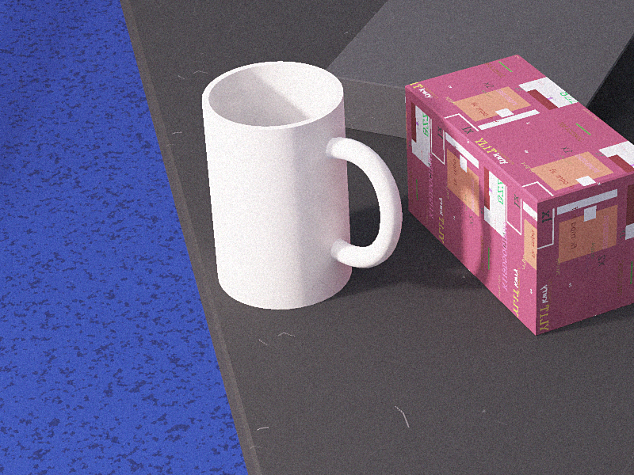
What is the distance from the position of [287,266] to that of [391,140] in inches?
6.57

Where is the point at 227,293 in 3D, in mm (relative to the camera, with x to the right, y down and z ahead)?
(-44, 27, 967)

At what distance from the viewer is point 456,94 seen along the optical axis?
97.0 cm

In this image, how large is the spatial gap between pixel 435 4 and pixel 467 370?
1.024 ft

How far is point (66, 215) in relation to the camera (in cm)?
255.3

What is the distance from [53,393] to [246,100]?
1.33m

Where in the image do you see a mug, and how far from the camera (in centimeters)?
(288, 185), 91.7 centimeters

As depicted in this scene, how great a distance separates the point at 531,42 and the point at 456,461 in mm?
330

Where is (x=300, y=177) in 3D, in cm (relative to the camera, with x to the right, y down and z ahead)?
(-0.7, -2.7, 91.6)

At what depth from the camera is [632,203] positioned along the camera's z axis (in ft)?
2.99

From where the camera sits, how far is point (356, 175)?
1.05m

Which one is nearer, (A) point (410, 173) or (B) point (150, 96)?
(A) point (410, 173)

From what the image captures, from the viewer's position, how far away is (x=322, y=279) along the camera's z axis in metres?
0.95

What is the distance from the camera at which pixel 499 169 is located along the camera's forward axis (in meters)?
0.91

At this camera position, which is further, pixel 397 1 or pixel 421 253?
pixel 397 1

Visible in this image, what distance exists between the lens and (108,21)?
301.5 cm

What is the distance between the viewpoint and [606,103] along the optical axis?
1076mm

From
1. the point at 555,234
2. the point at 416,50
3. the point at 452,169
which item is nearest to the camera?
the point at 555,234
